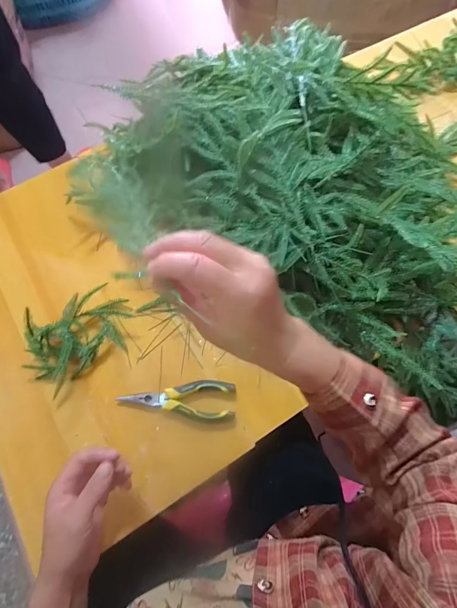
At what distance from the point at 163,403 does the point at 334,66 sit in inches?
21.50

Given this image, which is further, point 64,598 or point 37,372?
point 37,372

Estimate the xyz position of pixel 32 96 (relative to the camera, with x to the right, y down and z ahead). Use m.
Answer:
(-0.572, -0.605, 0.985)

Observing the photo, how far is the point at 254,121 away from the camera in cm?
47.2

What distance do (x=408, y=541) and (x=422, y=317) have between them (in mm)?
317

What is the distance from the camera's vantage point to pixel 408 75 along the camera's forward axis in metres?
0.687

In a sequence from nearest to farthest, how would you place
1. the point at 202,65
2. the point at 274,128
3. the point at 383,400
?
the point at 383,400, the point at 274,128, the point at 202,65

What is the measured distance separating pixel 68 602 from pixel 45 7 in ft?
7.035

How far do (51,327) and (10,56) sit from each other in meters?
0.888

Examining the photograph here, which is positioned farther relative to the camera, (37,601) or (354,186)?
(354,186)

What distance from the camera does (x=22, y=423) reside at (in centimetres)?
45.9

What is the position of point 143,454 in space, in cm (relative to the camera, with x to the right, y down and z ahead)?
(-11.4, 20.1, 45.2)

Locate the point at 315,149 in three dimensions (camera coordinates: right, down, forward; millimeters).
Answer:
(120, -212, 464)

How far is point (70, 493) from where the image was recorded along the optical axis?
13.12 inches

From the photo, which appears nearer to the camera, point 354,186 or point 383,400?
point 383,400

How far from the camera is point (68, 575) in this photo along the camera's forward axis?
31.1cm

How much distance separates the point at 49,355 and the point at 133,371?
0.406 feet

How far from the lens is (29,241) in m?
0.562

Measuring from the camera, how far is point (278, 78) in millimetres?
493

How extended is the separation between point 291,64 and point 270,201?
0.210m

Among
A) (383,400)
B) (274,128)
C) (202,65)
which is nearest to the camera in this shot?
(383,400)

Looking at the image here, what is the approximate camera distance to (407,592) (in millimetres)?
201

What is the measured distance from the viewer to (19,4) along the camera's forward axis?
148.3cm
